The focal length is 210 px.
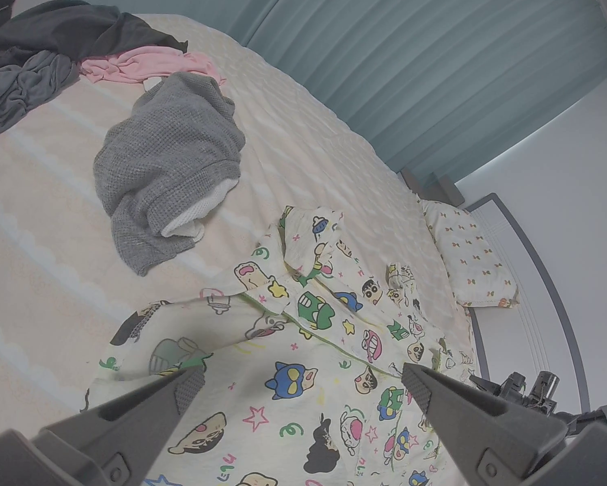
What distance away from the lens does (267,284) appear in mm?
211

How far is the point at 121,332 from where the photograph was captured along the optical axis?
0.387 feet

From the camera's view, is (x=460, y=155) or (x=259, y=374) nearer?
(x=259, y=374)

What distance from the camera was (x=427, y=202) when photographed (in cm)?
109.7

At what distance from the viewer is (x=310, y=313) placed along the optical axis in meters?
0.226

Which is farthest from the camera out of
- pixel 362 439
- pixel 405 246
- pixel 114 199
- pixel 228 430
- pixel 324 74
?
pixel 324 74

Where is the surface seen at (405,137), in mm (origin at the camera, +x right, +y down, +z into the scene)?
(687, -726, 1276)

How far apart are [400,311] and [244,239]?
0.970 feet

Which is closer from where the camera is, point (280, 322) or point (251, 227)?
point (280, 322)

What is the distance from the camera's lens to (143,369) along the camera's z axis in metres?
0.112

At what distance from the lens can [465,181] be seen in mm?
1327

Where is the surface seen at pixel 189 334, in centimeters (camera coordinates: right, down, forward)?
(-9.5, 7.4, 15.0)

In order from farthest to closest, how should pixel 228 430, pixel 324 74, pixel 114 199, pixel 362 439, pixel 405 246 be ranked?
pixel 324 74 > pixel 405 246 > pixel 362 439 > pixel 114 199 > pixel 228 430

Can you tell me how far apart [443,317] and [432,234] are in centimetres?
54.8

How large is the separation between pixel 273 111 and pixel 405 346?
59.5 centimetres

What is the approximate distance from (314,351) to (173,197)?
19.7 cm

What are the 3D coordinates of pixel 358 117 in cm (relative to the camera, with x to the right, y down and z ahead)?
(34.8, -80.6, 123.0)

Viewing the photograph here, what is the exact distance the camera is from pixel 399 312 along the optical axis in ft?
1.124

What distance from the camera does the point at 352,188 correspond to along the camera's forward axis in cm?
54.2

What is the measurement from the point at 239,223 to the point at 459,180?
5.811 feet

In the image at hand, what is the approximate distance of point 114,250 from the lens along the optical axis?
0.146 metres

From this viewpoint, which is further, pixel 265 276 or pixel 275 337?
pixel 265 276

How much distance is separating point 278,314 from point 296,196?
0.214 meters
